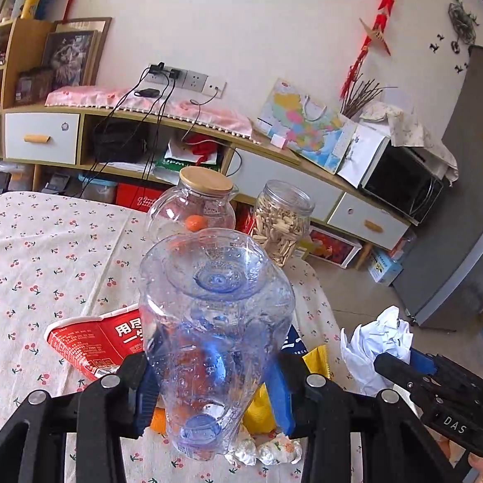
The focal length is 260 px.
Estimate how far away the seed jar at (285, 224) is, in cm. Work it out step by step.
Actual size ≈ 8.9 cm
Edges: (254, 205), (304, 236)
Apparent size = sqrt((304 - 254)^2 + (236 - 205)^2) = 59 px
Distance = focal length * actual size / apparent size = 260 * 8.9 / 59 = 39.2 cm
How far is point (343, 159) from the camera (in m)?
0.945
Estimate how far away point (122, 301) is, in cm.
31.6
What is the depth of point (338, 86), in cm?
80.4
